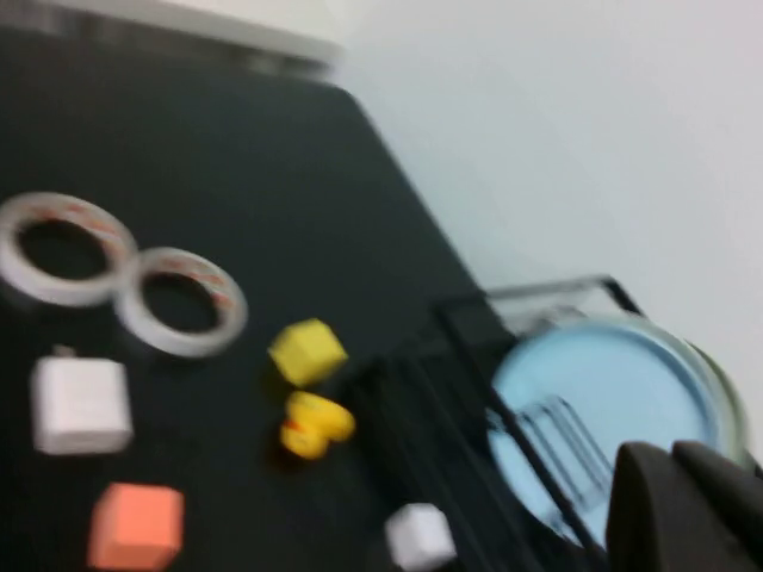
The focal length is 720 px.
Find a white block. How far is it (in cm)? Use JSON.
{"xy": [80, 404], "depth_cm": 42.8}
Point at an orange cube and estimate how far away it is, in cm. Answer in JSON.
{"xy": [135, 523], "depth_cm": 39.3}
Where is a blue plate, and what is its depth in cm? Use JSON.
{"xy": [595, 395], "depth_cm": 62.1}
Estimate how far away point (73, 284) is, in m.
0.499
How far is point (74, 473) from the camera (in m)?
0.433
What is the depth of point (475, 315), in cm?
76.3
